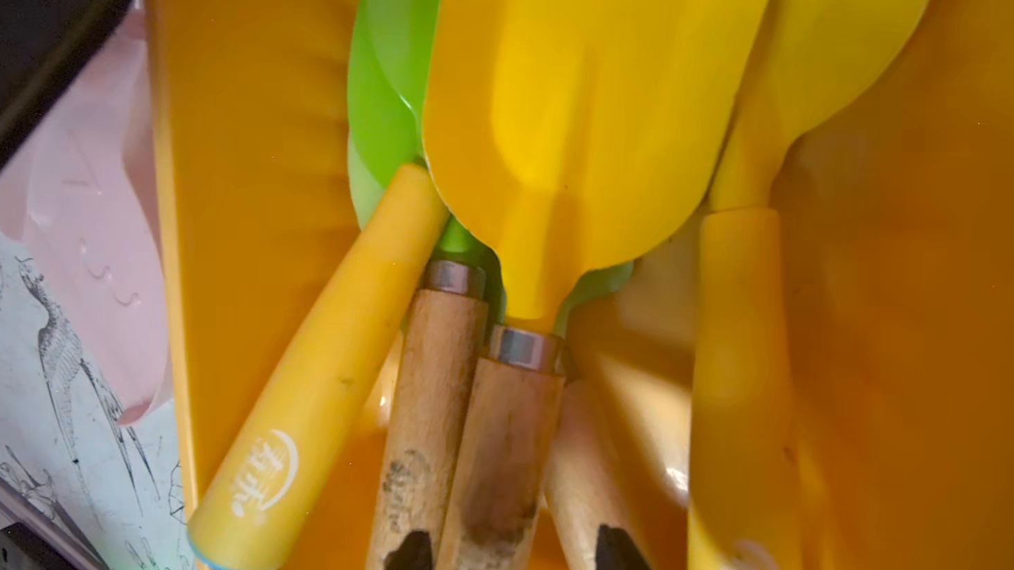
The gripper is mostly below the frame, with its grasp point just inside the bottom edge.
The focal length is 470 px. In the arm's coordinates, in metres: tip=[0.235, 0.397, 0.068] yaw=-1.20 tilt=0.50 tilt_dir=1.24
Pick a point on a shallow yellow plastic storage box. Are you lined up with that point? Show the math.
Shallow yellow plastic storage box: pixel (985, 204)
Where the gripper would land: (540, 520)
Offset right in the picture ≈ 0.074 m
Offset up in the picture ≈ 0.067 m
Picture right, in the arm's axes = (cos(yaw), sin(yaw)) = (cos(-1.20), sin(-1.20)) = (0.362, -0.932)
Picture up, in the arm's axes = (-sin(yaw), cos(yaw)) = (0.932, 0.362)
Move = offset right * picture right + offset up * picture up = 0.074 * (0.362, -0.932) + 0.067 * (0.932, 0.362) = (0.089, -0.045) m
Goal = tip + move = (0.235, 0.397) + (0.089, -0.045) = (0.324, 0.352) m
Length of the move = sqrt(0.089^2 + (-0.045)^2) = 0.100 m
Lined up (within 0.02 m)? 0.100 >= 0.02, so no
